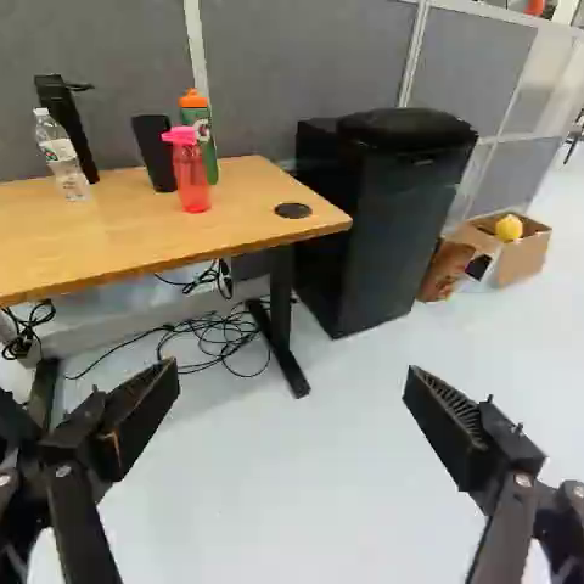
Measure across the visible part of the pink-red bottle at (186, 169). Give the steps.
Real size ≈ 6.8 cm
Edge pixels: (174, 173), (203, 164)
Size in pixels = √((203 − 174)² + (173 − 164)²) = 30 px
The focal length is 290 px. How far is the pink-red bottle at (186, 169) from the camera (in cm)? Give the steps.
Distance from the camera = focal length × real size ÷ size in pixels = 290 × 6.8 ÷ 30 = 65.7 cm
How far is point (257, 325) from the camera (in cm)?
140.9
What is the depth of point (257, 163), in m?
1.029
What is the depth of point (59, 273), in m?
0.523
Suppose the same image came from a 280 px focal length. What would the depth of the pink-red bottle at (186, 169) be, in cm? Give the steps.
Distance from the camera = focal length × real size ÷ size in pixels = 280 × 6.8 ÷ 30 = 63.5 cm
